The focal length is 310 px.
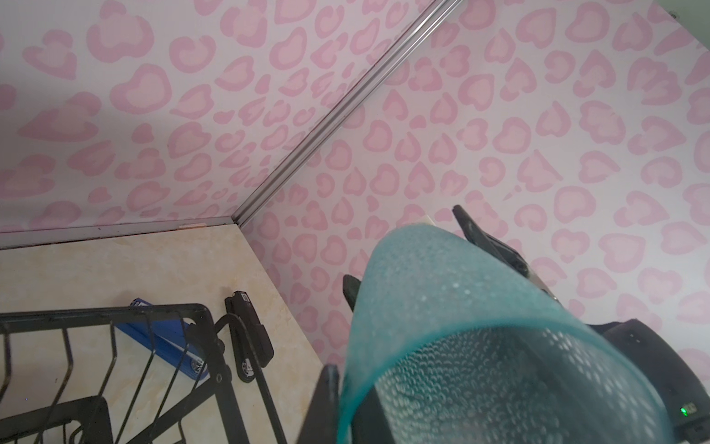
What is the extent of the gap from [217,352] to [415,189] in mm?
554

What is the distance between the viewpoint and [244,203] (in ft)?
2.607

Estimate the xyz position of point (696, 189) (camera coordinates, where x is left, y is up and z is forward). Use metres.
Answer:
(-0.610, 0.056, 0.572)

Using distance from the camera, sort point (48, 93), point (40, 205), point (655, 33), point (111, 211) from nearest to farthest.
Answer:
point (48, 93), point (40, 205), point (111, 211), point (655, 33)

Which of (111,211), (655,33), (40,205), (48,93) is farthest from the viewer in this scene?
(655,33)

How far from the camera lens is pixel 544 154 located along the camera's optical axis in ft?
2.073

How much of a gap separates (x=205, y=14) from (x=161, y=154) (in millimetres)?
225

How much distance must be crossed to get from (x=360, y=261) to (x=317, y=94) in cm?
37.4

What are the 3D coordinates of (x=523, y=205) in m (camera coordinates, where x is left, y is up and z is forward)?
(-0.348, 0.034, 0.650)

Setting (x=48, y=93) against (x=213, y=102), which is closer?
(x=48, y=93)

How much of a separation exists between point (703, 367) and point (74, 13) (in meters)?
1.037

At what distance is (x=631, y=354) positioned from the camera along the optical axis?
0.207 meters

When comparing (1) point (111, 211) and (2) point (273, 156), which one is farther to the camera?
(2) point (273, 156)

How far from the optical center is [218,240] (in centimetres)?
68.7

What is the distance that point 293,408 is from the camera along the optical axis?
586mm

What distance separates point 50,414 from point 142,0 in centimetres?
38.2

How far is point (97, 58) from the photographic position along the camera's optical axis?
309 millimetres

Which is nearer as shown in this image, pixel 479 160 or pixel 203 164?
pixel 203 164

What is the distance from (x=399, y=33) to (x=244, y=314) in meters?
0.624

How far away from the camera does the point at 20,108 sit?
0.971 feet

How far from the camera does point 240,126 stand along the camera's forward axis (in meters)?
0.549

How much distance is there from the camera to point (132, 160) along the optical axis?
0.444 metres

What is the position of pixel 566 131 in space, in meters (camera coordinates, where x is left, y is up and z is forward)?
(-0.418, 0.169, 0.618)
